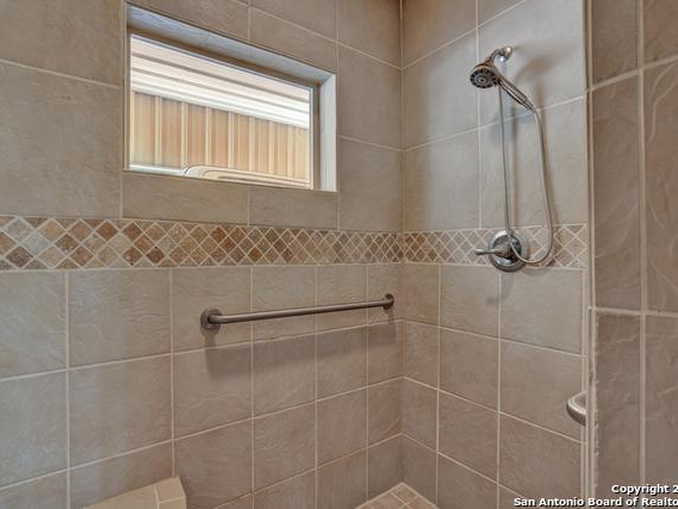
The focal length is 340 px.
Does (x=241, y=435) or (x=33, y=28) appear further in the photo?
(x=241, y=435)

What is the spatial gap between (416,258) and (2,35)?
144 cm

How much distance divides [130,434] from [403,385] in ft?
3.48

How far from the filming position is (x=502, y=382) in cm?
120

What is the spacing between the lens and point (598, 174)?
1.17 ft

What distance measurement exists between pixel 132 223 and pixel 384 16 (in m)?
1.33

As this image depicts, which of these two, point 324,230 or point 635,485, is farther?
point 324,230

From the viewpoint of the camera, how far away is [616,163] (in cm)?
35

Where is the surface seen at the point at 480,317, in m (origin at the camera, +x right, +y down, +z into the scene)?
(0.51, 0.23, 1.26)

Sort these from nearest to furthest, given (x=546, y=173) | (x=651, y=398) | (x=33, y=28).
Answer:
(x=651, y=398)
(x=33, y=28)
(x=546, y=173)

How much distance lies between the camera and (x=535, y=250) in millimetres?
1114

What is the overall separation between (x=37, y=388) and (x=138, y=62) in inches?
39.2

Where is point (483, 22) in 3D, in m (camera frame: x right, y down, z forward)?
(0.51, -0.83, 1.24)

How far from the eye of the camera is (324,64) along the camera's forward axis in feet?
4.27

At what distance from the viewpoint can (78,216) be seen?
86 cm

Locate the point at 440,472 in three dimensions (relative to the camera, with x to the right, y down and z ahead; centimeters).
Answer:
(40, 88, 138)

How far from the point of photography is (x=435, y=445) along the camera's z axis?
1.40 meters

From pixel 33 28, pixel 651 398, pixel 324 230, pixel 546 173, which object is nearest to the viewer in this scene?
pixel 651 398

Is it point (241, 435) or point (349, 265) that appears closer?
point (241, 435)

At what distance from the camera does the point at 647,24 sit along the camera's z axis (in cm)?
33

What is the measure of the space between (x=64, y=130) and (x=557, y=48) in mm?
1419

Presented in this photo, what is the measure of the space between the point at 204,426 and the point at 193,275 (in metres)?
0.47

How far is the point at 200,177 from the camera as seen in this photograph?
1.13m
